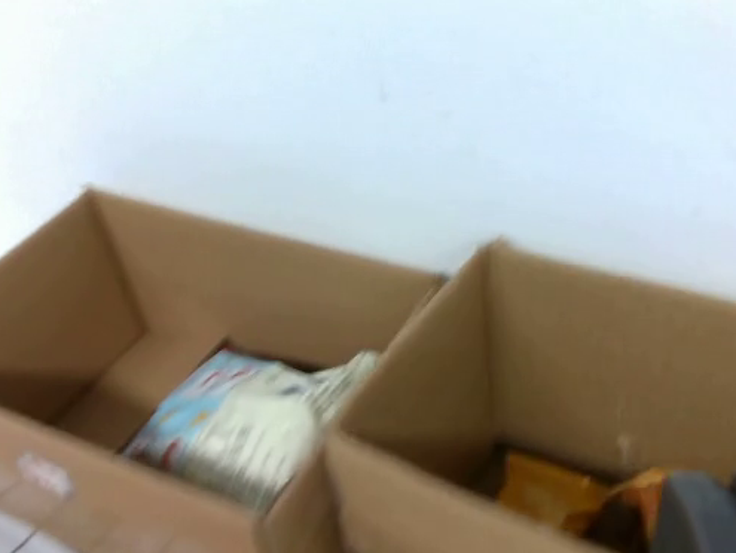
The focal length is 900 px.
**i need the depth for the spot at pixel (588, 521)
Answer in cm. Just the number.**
54.9

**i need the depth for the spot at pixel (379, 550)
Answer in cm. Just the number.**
44.5

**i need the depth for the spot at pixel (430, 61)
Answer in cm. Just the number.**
45.9

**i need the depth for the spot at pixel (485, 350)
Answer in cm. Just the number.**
56.5

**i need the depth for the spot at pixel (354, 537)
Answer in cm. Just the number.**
45.4

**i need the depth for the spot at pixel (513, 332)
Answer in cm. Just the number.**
54.5

